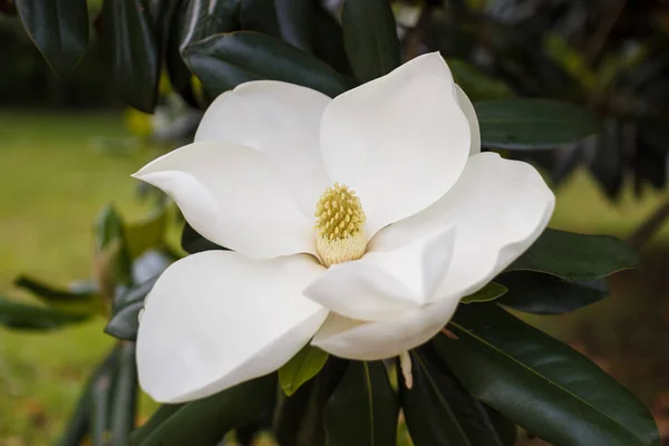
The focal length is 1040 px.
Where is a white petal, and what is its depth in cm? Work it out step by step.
Position in the image: (224, 322)
Edges: (137, 365), (322, 269)
Size in the image = √((322 - 137)² + (365 - 269)²) = 208 px
Physical size ≈ 9.7 cm
Depth = focal length × physical size / size in the image = 1040 × 9.7 / 208 = 48.5 cm
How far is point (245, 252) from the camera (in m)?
0.525
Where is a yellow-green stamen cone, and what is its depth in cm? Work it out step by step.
Position in the image: (339, 225)
Edges: (338, 183), (340, 262)
Size in the image = √((340 - 338)² + (262 - 183)²) = 79 px
Physical size ≈ 4.1 cm
Depth = focal length × physical size / size in the image = 1040 × 4.1 / 79 = 54.0 cm
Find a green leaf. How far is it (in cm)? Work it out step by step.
Position in the image: (258, 64)
Edges: (185, 54), (342, 78)
Size in the image = √((342 - 185)² + (78 - 54)²) = 159 px
Physical size ≈ 9.1 cm
Depth = focal length × physical size / size in the image = 1040 × 9.1 / 159 = 59.5 cm
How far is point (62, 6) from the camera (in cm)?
60.3
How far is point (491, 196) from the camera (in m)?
0.515
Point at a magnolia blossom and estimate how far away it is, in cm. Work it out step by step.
Position in the image: (329, 228)
Edges: (142, 318), (526, 164)
Size in the image = √((526 - 142)² + (318 - 164)²) = 414 px
Physical size ≈ 20.7 cm
Depth = focal length × physical size / size in the image = 1040 × 20.7 / 414 = 52.0 cm
